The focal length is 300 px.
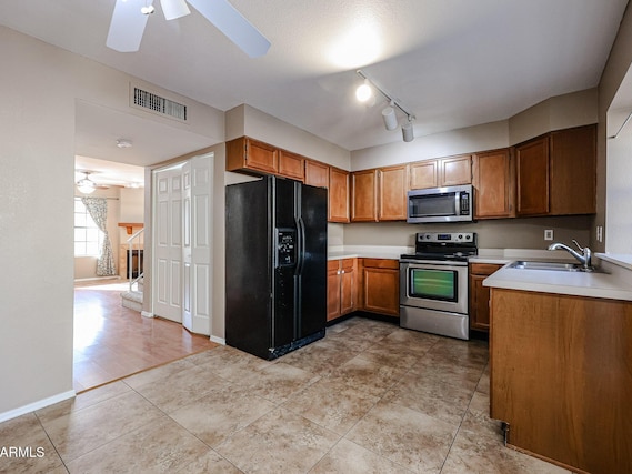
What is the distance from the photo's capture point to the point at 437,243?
396 cm

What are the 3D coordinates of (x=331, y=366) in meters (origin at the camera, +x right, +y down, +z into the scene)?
(0.14, 1.17, 2.68)

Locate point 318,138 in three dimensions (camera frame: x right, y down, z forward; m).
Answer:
(0.03, -1.34, 4.06)

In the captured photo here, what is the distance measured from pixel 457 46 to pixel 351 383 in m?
2.63

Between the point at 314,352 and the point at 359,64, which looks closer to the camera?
the point at 359,64

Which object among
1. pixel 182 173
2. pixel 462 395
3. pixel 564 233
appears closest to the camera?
pixel 462 395

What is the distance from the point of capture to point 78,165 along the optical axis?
5526 mm

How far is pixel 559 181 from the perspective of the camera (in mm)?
2850

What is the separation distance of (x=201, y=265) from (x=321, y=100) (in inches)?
89.5

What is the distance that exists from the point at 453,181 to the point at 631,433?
2873 mm

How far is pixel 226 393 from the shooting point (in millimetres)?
2230

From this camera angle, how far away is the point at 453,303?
3.40 meters

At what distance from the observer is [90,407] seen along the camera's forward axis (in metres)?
2.06

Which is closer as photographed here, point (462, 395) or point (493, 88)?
point (462, 395)

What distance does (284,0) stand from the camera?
5.63ft

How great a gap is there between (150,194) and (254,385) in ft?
10.7

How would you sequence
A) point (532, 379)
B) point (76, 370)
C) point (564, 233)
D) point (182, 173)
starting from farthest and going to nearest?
point (182, 173), point (564, 233), point (76, 370), point (532, 379)

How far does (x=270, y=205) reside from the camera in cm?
283

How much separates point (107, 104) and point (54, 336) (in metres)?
1.78

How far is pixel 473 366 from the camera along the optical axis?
266cm

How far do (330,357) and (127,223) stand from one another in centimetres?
728

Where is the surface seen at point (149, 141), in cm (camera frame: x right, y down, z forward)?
(-175, -100, 317)

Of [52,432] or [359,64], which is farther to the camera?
[359,64]
